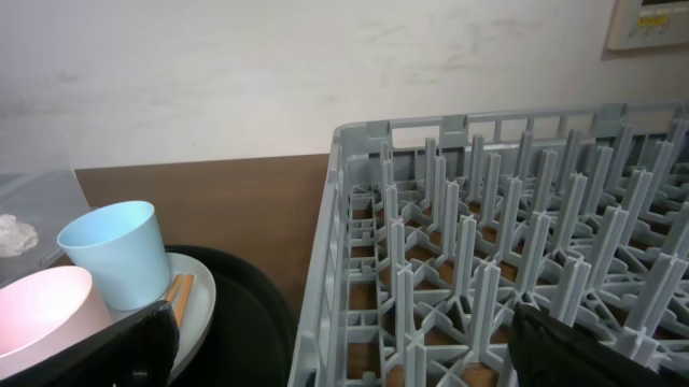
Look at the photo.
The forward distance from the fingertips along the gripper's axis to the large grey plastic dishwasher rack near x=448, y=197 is 212 millimeters.
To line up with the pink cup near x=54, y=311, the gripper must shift left.
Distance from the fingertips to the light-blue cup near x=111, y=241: 268 millimeters.
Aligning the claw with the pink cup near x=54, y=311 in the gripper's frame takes 206 millimeters left and 109 millimeters down.
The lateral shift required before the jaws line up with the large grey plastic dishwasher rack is 94 millimeters right.
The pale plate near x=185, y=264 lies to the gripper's left.
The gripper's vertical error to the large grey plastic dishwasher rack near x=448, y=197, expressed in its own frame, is 63 millimeters down.
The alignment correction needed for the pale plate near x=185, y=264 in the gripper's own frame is 158 millimeters left and 141 millimeters down.
